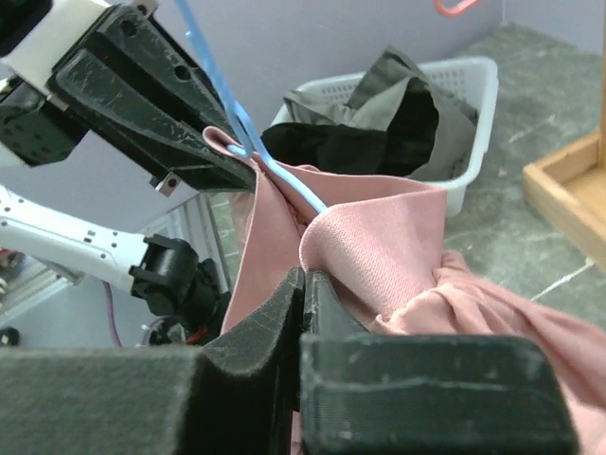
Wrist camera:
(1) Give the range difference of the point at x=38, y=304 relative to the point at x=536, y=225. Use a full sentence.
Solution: Taking the point at x=536, y=225 as the reference, the point at x=38, y=304 is farther away by 34.1 cm.
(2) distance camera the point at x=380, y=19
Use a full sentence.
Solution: The camera sees the point at x=380, y=19 at a depth of 74.2 cm.
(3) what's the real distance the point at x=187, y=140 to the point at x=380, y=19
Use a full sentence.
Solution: The straight-line distance between the point at x=187, y=140 and the point at x=380, y=19 is 65.2 cm.
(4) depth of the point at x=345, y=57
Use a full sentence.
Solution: The distance between the camera and the point at x=345, y=57 comes out to 76.6 cm.
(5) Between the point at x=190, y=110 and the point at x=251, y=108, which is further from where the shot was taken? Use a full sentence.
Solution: Between the point at x=251, y=108 and the point at x=190, y=110, the object deeper in the scene is the point at x=251, y=108.
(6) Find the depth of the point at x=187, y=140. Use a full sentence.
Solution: From the lens, the point at x=187, y=140 is about 22.2 cm away.
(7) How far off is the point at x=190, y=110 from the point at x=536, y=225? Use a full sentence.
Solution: From the point at x=536, y=225 to the point at x=190, y=110 it is 45.4 cm.
